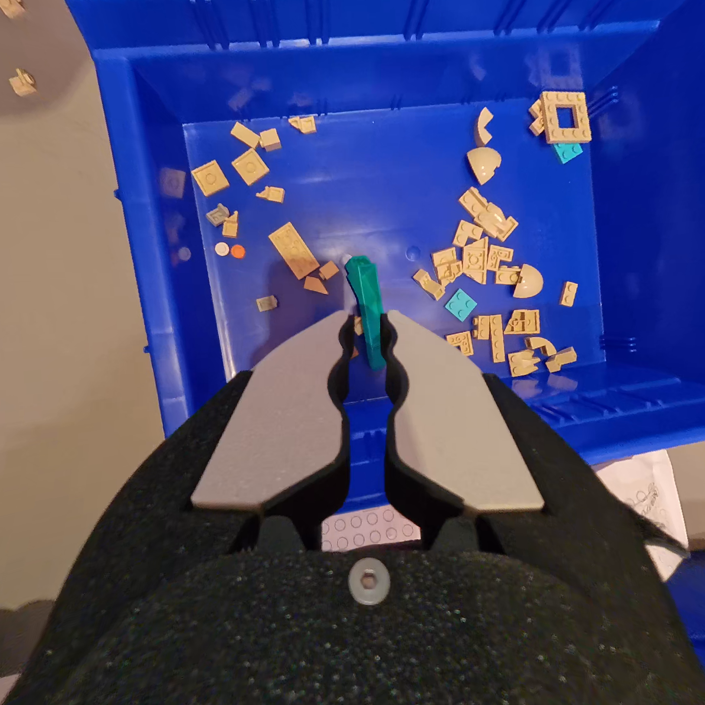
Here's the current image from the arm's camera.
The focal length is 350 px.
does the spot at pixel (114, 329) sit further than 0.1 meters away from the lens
yes
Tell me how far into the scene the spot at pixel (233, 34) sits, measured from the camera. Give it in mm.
157 millimeters
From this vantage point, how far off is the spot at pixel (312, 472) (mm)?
70 millimeters
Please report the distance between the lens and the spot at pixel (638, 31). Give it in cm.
17.1 centimeters
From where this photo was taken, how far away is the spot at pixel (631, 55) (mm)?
187 millimeters
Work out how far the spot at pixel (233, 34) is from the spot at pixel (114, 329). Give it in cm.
17.1 centimeters
